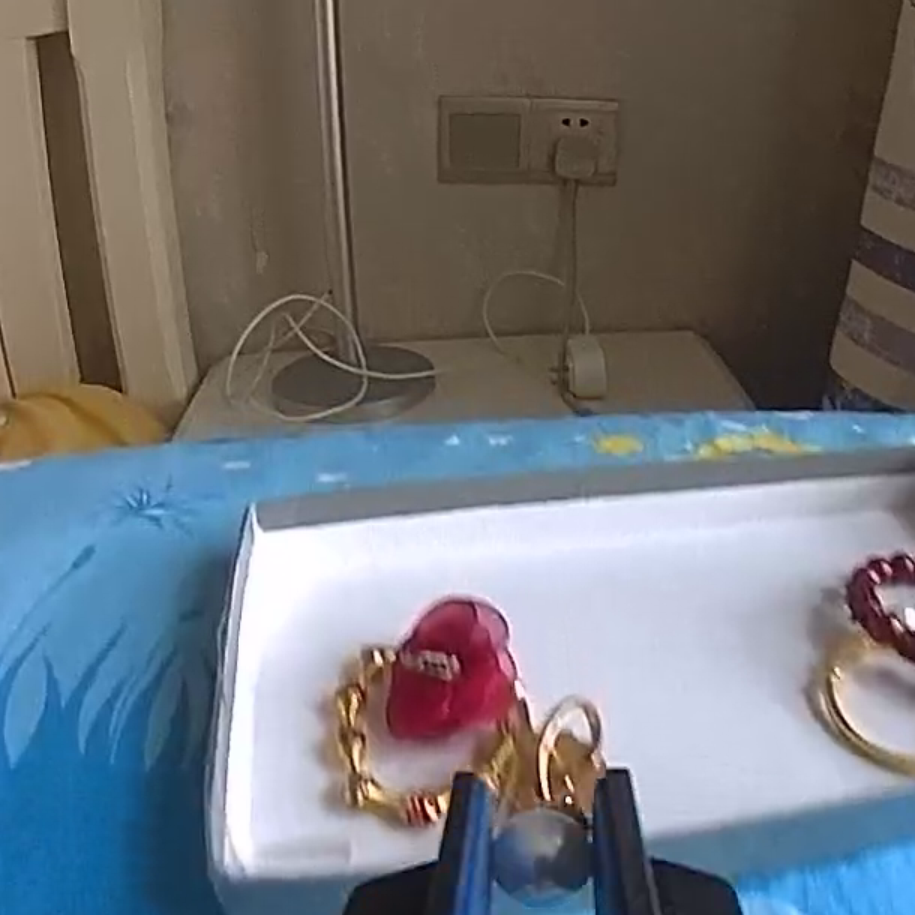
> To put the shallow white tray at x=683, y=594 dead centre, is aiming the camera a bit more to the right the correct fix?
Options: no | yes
yes
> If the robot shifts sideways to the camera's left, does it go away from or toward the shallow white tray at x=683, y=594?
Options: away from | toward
away from
